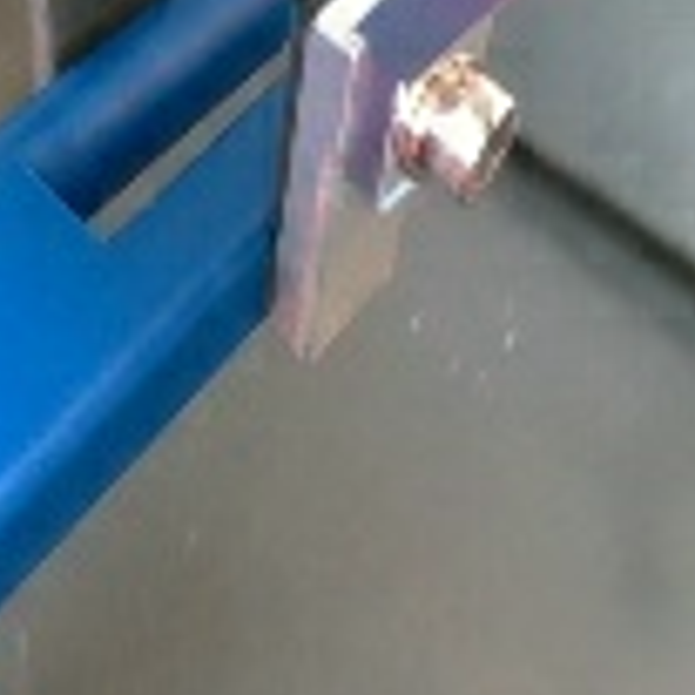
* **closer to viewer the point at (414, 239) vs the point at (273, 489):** the point at (273, 489)
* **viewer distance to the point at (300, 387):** 10.7 inches
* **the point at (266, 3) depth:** 6.5 inches
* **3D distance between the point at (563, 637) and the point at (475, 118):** 6.1 inches
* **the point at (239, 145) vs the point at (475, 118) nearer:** the point at (475, 118)
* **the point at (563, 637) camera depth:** 9.9 inches
